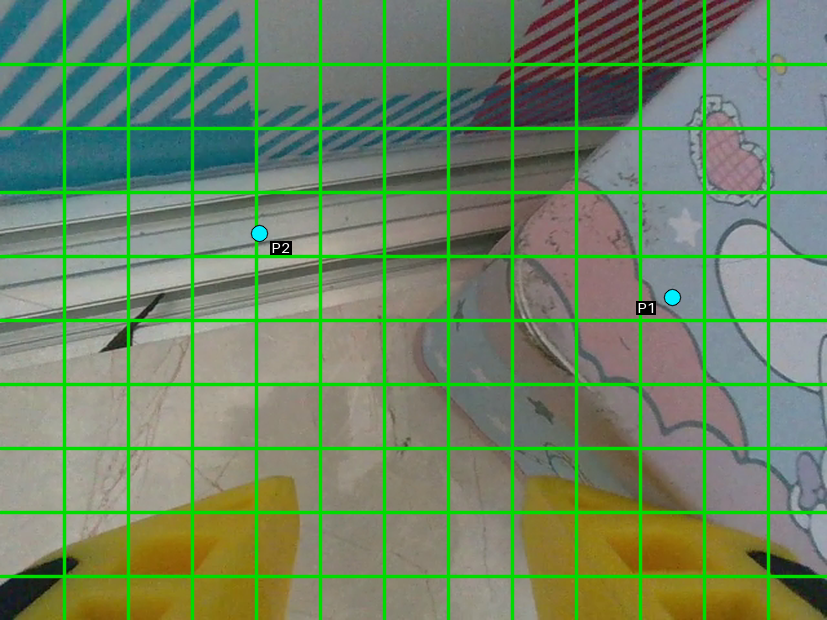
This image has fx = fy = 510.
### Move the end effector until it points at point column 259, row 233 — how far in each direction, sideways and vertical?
0.049m left, then 0.022m up

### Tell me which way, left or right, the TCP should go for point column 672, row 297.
right

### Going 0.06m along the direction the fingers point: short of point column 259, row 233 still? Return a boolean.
true

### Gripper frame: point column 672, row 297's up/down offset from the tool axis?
0.042m up

